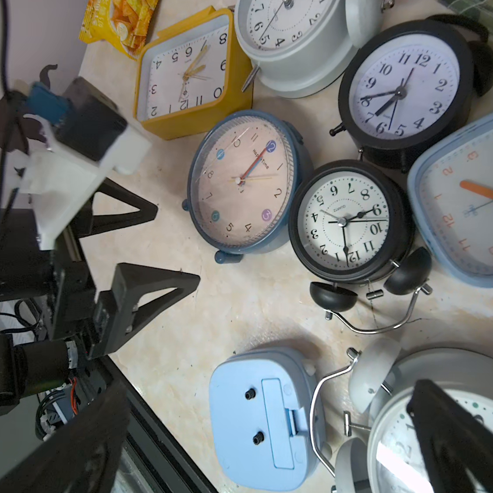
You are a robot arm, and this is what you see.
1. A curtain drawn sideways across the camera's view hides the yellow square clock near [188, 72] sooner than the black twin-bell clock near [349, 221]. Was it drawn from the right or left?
left
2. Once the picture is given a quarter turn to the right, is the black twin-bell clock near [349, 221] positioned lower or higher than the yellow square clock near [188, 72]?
lower
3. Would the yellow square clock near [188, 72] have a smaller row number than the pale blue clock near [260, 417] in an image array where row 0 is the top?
yes
